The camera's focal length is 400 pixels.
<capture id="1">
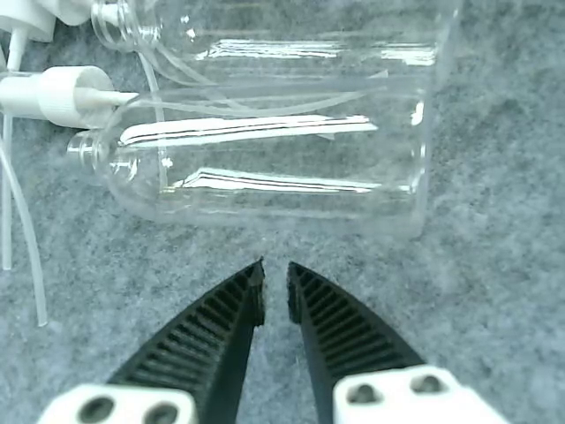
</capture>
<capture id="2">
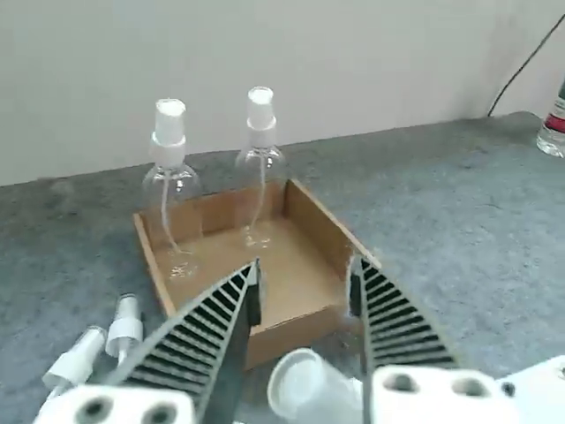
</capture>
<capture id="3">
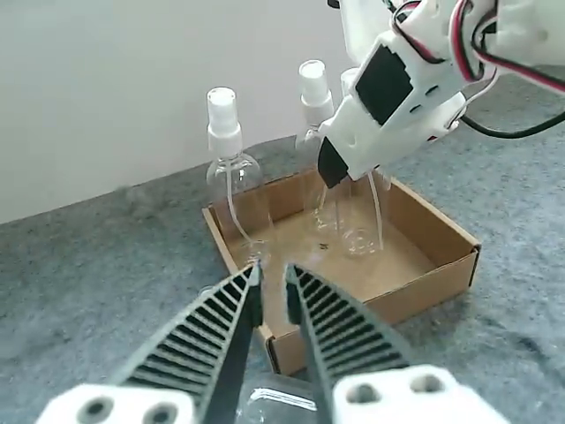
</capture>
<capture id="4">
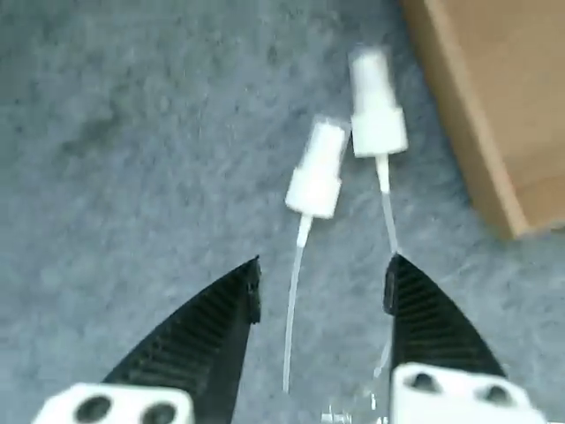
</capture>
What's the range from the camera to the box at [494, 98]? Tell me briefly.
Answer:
About 17.0 centimeters from the camera.
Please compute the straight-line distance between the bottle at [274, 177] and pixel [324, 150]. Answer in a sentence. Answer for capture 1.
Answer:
That's roughly 1.9 centimeters.
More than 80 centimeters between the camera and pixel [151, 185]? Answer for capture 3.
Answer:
No.
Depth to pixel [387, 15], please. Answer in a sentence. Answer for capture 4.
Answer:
It's about 16.8 centimeters away.
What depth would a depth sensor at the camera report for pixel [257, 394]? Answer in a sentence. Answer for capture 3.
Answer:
The camera is 24.2 centimeters from pixel [257, 394].
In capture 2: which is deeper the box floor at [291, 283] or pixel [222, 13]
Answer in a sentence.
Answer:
Pixel [222, 13] sits farther back.
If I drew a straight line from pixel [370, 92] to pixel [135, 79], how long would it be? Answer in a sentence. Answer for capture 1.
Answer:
It's about 8.7 centimeters.
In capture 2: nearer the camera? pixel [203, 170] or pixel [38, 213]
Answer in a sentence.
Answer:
Pixel [38, 213] is closer to the camera.
